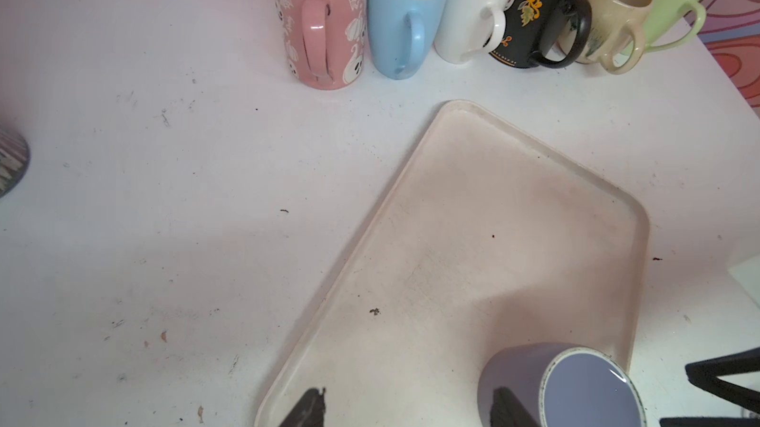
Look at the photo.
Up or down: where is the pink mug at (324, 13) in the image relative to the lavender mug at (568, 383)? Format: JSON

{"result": "up"}

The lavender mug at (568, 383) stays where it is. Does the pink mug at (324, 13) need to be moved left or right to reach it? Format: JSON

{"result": "right"}

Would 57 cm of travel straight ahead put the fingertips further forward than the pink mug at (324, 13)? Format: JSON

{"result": true}

